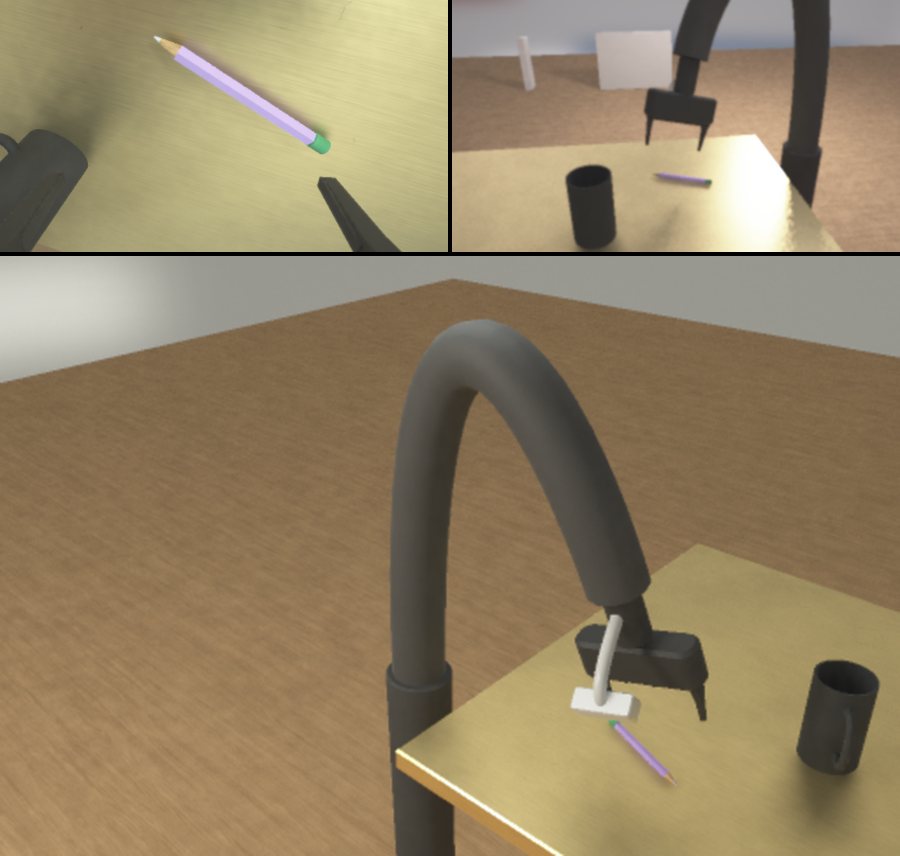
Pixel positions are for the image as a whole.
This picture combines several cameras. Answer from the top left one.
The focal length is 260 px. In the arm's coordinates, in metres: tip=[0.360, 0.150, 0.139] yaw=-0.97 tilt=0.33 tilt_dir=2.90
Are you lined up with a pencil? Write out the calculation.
Pencil: pixel (245, 96)
Spot straight below the gripper: (219, 87)
Gap right in the picture ≈ 0.016 m
Gap up in the picture ≈ -0.004 m
Picture right, in the arm's axes = (cos(yaw), sin(yaw)) = (cos(-0.97), sin(-0.97)) = (0.565, -0.825)
Picture up, in the arm's axes = (-sin(yaw), cos(yaw)) = (0.825, 0.565)
Move = gap right × picture right + gap up × picture up = 0.016 × (0.565, -0.825) + (-0.004) × (0.825, 0.565) = (0.006, -0.015) m
New position = tip + move = (0.360, 0.150) + (0.006, -0.015) = (0.366, 0.135) m
Length of the move = √(0.006² + (-0.015)²) = 0.016 m
Lined up (within 0.02 m)? 0.016 < 0.02, so yes
